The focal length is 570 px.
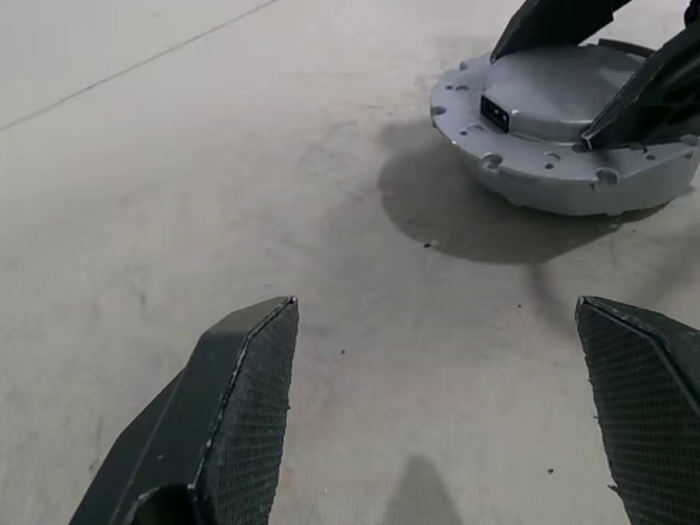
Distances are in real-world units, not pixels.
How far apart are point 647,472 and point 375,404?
3.31 inches

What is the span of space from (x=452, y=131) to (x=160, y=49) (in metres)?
0.237

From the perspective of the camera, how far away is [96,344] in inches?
7.11

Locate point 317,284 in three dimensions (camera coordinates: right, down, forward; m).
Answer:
(-0.010, 0.007, 0.186)

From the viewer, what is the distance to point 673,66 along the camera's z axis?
0.148 m

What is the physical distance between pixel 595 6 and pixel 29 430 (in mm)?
234

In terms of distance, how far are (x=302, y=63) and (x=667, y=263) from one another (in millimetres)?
216

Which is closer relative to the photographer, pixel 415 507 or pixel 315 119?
pixel 415 507

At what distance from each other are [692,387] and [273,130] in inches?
8.78

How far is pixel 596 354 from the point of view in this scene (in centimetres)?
9.6

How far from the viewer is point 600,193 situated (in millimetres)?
164

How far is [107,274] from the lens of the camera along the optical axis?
0.666ft

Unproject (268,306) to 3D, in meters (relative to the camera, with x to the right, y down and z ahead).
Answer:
(-0.015, 0.008, 0.107)

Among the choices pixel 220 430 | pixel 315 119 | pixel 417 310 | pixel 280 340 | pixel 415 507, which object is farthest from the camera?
pixel 315 119

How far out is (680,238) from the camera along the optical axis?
0.585 feet

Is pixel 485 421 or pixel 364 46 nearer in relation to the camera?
pixel 485 421

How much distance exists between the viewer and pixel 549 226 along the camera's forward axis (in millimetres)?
192

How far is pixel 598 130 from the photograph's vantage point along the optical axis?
162 mm

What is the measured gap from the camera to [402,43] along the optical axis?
0.313m

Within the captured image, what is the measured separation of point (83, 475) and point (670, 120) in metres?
0.191

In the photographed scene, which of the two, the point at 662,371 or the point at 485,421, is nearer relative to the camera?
the point at 662,371

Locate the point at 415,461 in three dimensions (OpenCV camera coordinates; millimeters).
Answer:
(16, 49, 138)

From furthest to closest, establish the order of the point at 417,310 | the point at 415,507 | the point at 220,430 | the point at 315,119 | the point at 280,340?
1. the point at 315,119
2. the point at 417,310
3. the point at 415,507
4. the point at 280,340
5. the point at 220,430
